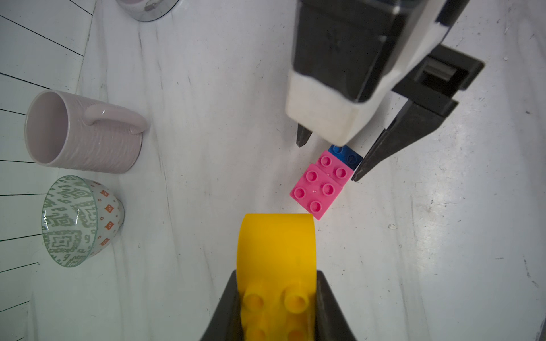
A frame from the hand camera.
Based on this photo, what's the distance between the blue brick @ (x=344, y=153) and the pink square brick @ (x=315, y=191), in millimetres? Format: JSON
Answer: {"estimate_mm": 46}
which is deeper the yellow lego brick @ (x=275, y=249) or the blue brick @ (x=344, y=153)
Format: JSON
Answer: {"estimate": "blue brick"}
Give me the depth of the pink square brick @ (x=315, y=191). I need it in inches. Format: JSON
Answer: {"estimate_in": 6.4}
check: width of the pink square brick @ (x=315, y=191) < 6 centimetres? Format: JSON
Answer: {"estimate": true}
